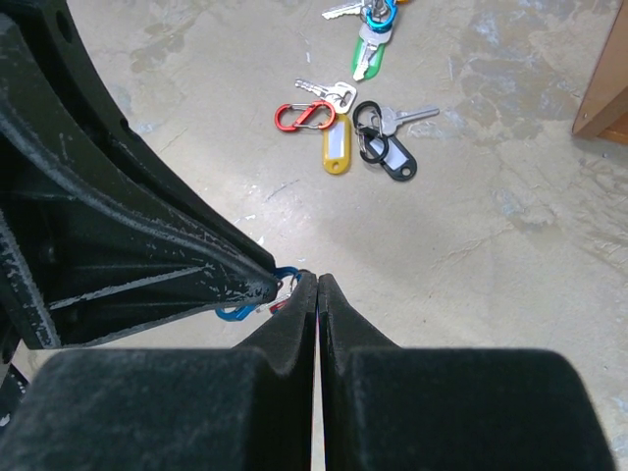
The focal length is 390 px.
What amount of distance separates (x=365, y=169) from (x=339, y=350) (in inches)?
9.26

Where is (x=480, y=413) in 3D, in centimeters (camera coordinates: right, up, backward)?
(1.3, -1.4, -3.1)

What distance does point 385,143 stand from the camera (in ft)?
0.93

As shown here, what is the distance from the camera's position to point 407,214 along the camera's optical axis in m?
0.28

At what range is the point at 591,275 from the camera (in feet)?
0.83

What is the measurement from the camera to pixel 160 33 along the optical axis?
35.5 centimetres

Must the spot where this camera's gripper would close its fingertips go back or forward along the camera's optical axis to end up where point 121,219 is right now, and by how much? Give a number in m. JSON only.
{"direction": "back", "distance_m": 0.044}

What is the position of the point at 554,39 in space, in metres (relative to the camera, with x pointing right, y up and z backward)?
(0.169, 0.145, -0.274)

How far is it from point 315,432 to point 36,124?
9.8cm

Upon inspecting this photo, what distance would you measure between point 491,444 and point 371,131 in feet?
0.91

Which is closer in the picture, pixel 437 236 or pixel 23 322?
pixel 23 322

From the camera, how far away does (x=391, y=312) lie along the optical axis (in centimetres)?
27.9

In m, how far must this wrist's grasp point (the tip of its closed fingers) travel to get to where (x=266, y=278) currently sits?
0.02

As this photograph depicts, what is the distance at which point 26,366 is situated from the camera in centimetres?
34.8

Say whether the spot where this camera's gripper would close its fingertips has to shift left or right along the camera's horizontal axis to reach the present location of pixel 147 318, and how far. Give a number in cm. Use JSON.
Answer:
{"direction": "left", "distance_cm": 6.3}

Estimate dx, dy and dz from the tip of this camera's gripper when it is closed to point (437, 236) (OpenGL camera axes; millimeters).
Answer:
(85, 18, -128)

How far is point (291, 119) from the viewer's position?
31.4cm

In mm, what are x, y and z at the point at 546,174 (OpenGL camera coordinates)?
(157, 46, -266)

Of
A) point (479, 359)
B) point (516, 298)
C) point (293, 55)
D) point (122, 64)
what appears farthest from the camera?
point (122, 64)

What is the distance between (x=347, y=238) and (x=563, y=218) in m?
0.15

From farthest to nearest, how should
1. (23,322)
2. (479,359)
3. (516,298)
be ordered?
1. (516,298)
2. (23,322)
3. (479,359)

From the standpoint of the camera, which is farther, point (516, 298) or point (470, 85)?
point (470, 85)

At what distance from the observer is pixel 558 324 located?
0.25 metres

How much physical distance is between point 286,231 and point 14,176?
0.22 m

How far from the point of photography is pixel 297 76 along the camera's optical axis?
317 mm

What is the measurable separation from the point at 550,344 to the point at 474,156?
139 mm

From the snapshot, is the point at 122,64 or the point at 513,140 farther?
the point at 122,64
